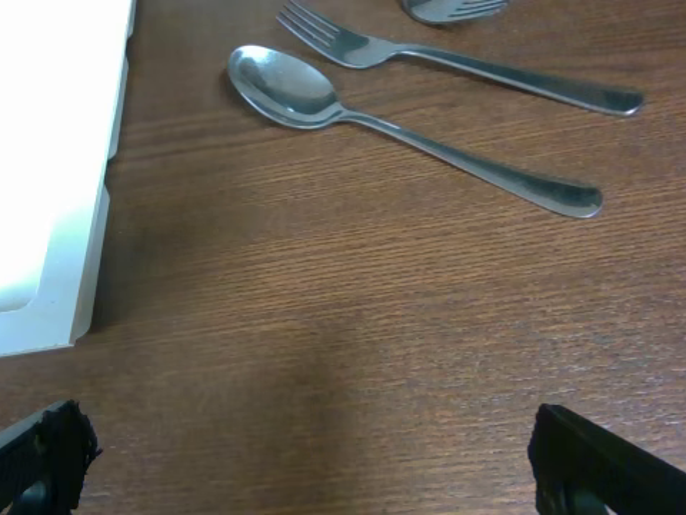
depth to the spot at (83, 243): 0.17 m
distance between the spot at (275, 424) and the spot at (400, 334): 0.06 m
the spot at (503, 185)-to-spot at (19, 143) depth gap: 0.05 m
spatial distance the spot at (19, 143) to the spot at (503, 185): 0.29 m
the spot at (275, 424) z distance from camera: 0.19 m
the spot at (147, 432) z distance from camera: 0.19 m
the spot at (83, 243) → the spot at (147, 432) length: 0.09 m
